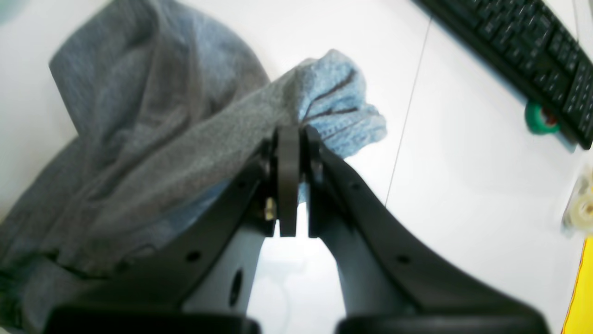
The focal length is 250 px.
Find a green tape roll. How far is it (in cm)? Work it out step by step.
Pixel: (538, 118)
Opposite edges: (526, 105), (551, 133)
Apparent size = √((551 - 526)² + (133 - 105)²) = 38 px
True size ≈ 5.0 cm
Depth = focal length × true size / apparent size = 250 × 5.0 / 38 = 32.9 cm
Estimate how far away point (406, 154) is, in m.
0.315
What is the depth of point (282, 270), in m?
0.281
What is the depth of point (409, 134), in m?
0.317
